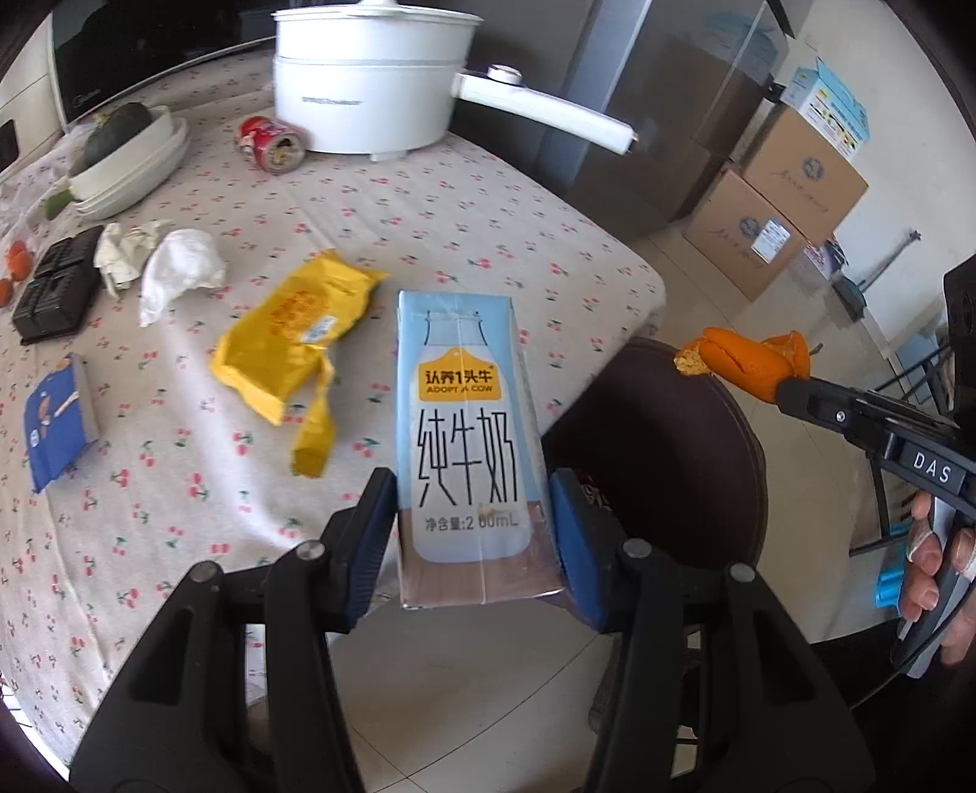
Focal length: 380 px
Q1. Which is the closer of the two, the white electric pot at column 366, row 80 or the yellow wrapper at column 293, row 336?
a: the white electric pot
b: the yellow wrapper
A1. b

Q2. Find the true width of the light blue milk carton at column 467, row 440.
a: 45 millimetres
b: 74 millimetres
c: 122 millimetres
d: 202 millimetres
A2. a

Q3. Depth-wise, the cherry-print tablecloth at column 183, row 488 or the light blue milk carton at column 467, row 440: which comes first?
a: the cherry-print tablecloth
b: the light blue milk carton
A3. b

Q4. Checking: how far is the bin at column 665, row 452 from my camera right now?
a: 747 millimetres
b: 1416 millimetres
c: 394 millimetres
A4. c

